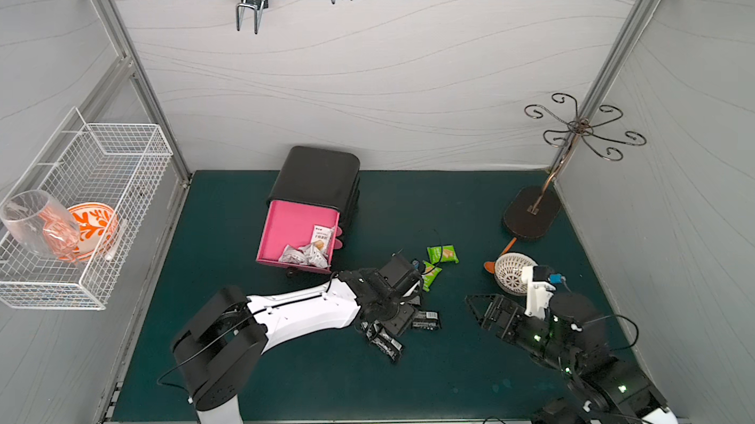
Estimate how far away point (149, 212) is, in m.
0.74
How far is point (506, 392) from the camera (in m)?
0.83
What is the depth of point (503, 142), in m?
1.22
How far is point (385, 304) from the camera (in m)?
0.69
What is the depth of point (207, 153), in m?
1.22
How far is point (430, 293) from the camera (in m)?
0.97
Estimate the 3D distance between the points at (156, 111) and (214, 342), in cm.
83.0
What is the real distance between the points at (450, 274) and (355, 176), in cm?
35.8
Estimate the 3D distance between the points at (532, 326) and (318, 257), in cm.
45.1
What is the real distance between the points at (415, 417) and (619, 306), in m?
0.62
